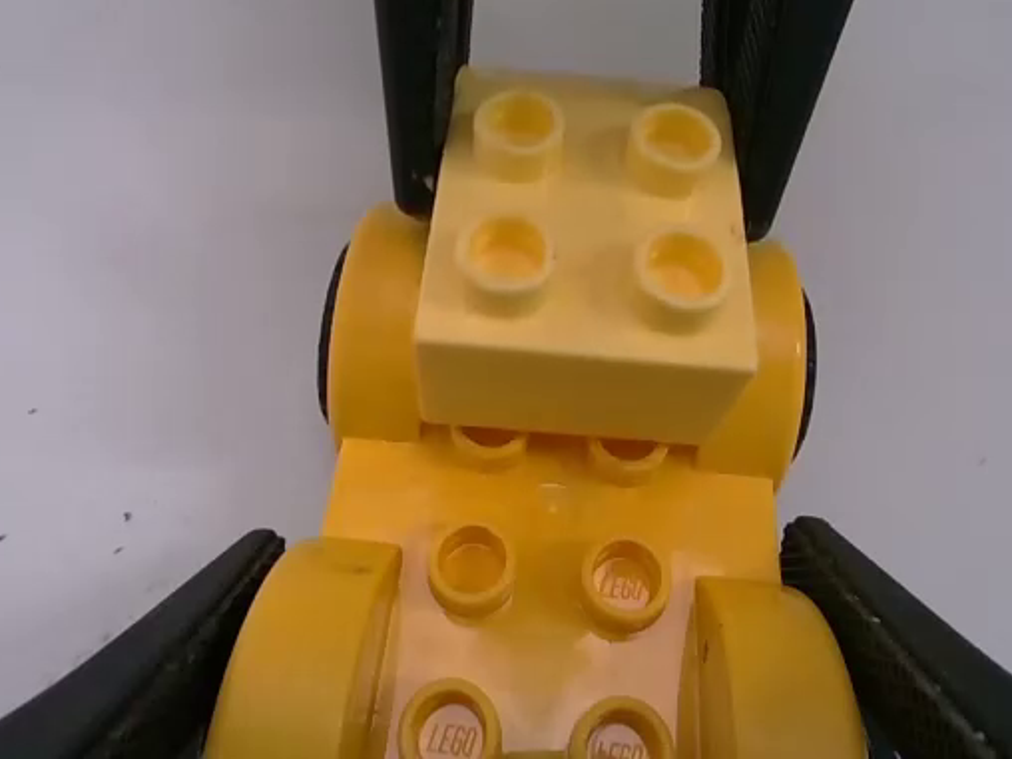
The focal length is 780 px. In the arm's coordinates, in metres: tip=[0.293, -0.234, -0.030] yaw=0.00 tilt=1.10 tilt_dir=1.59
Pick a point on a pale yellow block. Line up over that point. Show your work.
Pale yellow block: pixel (586, 385)
Where the gripper would land: (531, 570)
Gap right in the image ≈ 0.006 m
Gap up in the image ≈ 0.008 m
Image right, in the arm's axes = (cos(yaw), sin(yaw)) = (cos(0.00), sin(0.00)) = (1.000, 0.000)
Image up, in the arm's axes = (-sin(yaw), cos(yaw)) = (0.000, 1.000)
Move = gap right × image right + gap up × image up = 0.006 × (1.000, 0.000) + 0.008 × (0.000, 1.000) = (0.006, 0.008) m
Goal = tip + move = (0.293, -0.234) + (0.006, 0.008) = (0.299, -0.226) m
Distance to move = √(0.006² + 0.008²) = 0.010 m
Lined up before moving (within 0.02 m)? 0.010 < 0.02, so yes
